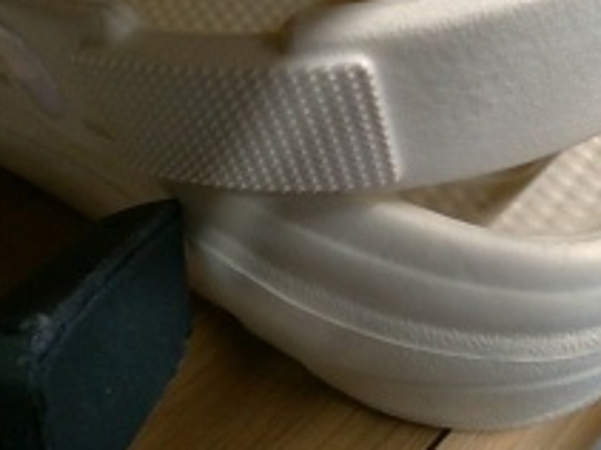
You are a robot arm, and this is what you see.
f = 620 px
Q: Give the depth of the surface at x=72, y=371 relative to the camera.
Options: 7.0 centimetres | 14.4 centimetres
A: 7.0 centimetres
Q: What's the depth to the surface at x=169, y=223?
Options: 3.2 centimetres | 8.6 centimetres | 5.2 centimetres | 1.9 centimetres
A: 8.6 centimetres
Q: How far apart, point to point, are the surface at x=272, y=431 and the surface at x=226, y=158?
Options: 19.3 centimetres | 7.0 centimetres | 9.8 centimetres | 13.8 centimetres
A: 7.0 centimetres
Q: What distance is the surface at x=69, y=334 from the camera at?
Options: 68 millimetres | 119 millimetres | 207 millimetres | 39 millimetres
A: 68 millimetres
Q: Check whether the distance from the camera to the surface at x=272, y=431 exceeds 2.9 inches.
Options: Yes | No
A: Yes
